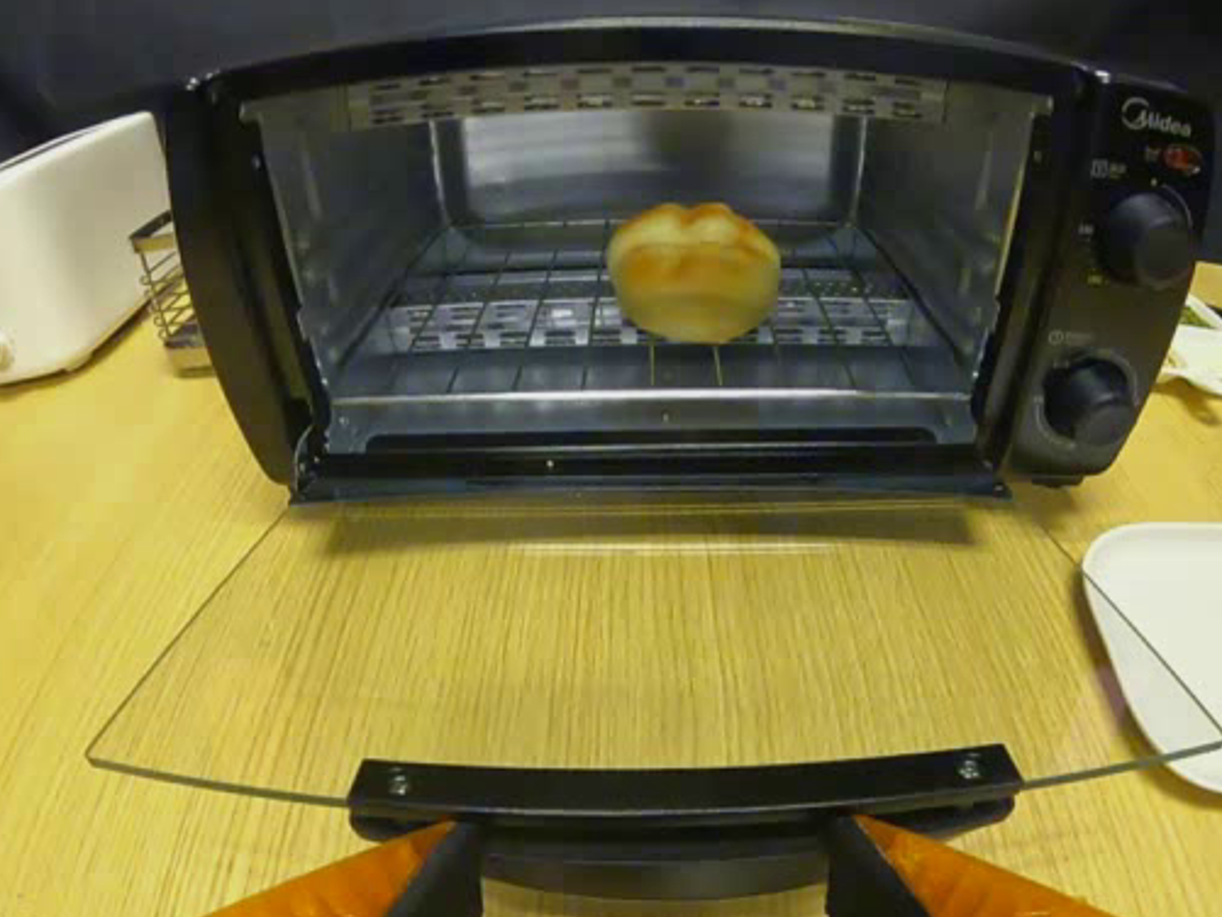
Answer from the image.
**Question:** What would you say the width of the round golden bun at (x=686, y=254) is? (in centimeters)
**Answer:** I'd estimate 6 centimeters.

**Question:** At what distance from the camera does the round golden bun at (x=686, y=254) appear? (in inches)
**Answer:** 11 inches.

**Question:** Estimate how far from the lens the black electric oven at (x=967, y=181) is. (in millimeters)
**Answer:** It's 244 millimeters away.

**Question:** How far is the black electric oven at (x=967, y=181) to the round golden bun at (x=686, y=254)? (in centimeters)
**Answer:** Around 11 centimeters, point to point.

